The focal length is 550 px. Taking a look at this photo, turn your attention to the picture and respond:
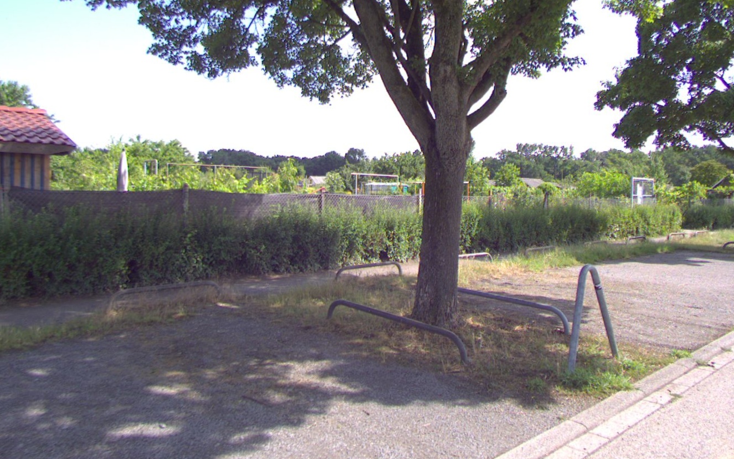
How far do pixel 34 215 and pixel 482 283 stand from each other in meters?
6.92

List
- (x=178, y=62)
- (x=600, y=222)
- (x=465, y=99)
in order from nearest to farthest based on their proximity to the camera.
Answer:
(x=465, y=99) → (x=178, y=62) → (x=600, y=222)

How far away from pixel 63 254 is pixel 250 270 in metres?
3.28

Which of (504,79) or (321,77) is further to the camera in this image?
(321,77)

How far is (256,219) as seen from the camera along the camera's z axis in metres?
10.5

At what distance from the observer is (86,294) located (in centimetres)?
791

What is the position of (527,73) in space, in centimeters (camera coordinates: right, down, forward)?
(291, -275, 1008)

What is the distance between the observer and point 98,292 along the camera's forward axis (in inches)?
315

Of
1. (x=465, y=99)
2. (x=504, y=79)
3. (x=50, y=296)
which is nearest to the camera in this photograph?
(x=465, y=99)

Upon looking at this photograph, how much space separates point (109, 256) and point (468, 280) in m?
5.74

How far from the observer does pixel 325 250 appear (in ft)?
36.4

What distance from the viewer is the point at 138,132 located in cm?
3918

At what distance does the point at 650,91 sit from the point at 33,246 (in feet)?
49.9

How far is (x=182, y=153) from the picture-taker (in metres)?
41.4

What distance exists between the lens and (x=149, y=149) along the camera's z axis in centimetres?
3905

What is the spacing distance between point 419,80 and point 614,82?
14645 mm

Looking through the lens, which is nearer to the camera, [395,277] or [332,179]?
[395,277]

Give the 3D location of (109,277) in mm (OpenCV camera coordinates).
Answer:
(-3865, 694, 8112)

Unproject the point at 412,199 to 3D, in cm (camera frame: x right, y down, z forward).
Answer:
(367, -237, 4488)

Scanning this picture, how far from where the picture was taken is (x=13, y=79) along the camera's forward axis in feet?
126

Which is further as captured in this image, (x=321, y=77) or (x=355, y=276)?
(x=321, y=77)

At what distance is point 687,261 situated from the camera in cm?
1318

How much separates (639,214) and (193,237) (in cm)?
1836
